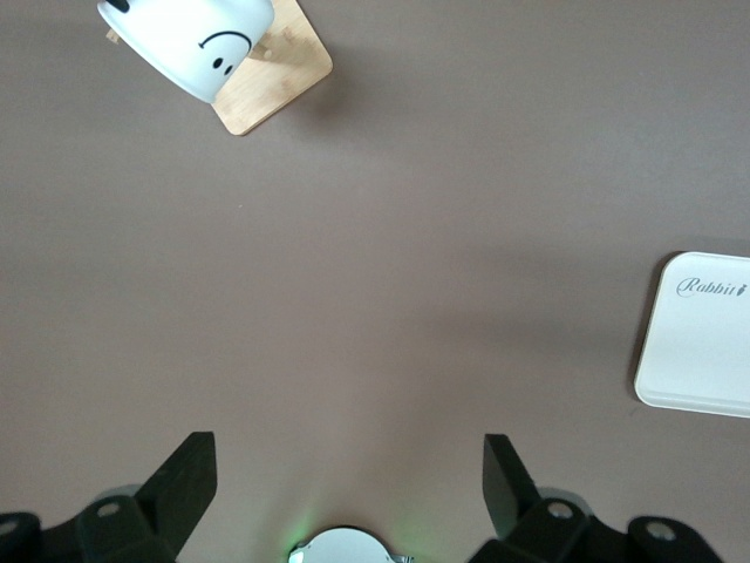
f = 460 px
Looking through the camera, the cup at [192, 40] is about 11.9 inches away.
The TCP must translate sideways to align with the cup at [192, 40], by 4.5 inches left.
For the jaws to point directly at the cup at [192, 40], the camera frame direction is up.
